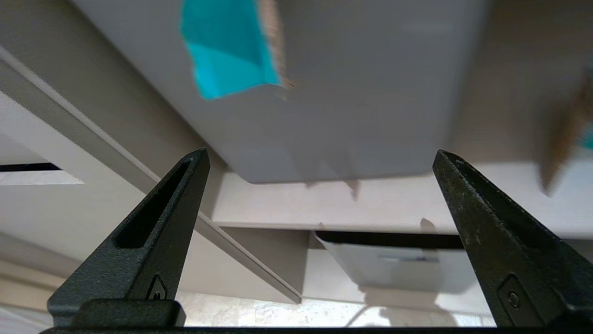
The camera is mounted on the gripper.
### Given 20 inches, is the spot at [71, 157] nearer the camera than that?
Yes.

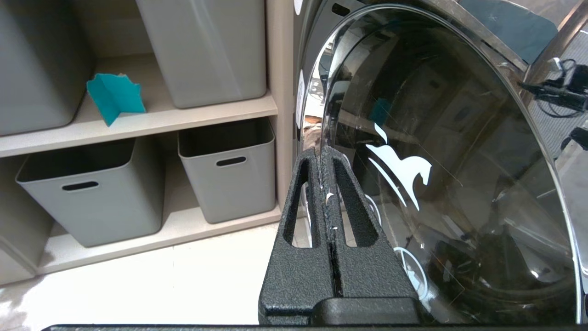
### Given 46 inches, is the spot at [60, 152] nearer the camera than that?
Yes.

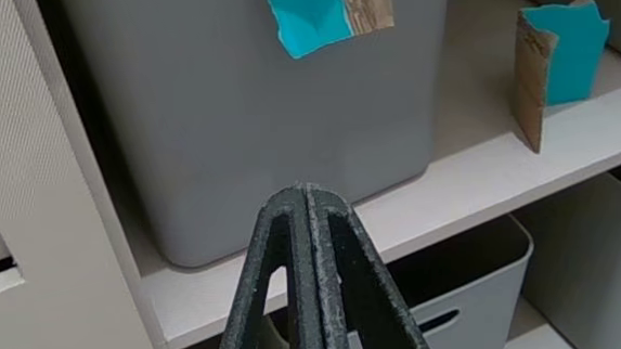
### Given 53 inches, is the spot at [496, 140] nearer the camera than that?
Yes.

